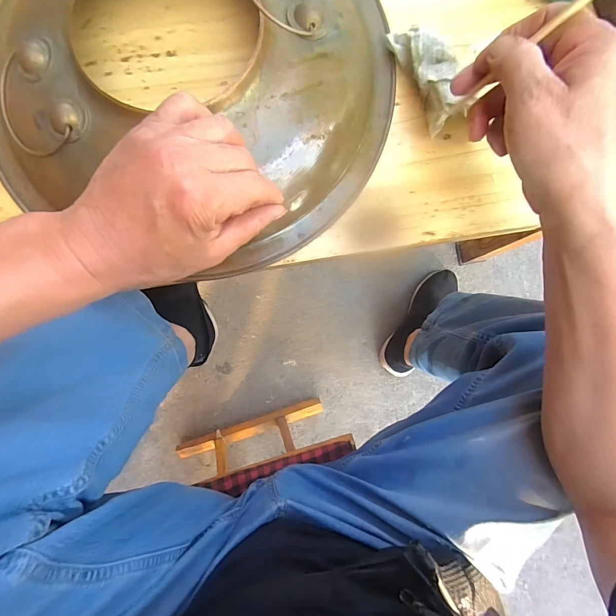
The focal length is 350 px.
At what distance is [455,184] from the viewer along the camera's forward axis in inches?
12.58

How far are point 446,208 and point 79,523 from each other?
0.355m

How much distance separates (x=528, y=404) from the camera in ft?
1.012

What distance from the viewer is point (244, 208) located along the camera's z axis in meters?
0.206

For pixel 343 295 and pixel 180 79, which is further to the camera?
pixel 343 295

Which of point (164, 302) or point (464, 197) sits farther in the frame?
point (164, 302)

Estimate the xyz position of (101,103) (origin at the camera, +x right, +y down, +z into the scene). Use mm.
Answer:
(-161, -159, 274)

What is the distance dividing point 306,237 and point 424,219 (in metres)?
0.107

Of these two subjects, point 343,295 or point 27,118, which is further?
point 343,295

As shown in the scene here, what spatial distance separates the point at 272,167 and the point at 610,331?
0.859ft

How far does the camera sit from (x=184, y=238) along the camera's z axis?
0.194m

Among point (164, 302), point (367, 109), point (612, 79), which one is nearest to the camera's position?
point (612, 79)

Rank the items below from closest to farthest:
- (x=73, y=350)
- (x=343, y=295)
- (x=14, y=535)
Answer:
(x=14, y=535) < (x=73, y=350) < (x=343, y=295)

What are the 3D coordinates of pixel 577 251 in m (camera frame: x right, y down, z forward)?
(0.170, -0.036, 0.222)

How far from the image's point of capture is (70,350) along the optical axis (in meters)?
0.275

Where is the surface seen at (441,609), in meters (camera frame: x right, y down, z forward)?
(0.100, 0.226, 0.264)

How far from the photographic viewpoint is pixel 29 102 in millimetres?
279

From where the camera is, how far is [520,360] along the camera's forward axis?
13.06 inches

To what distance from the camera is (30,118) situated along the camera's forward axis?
280 mm

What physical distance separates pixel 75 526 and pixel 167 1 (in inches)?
16.98

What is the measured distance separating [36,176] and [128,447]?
23.7 centimetres

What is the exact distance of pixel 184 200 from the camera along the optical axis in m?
0.180
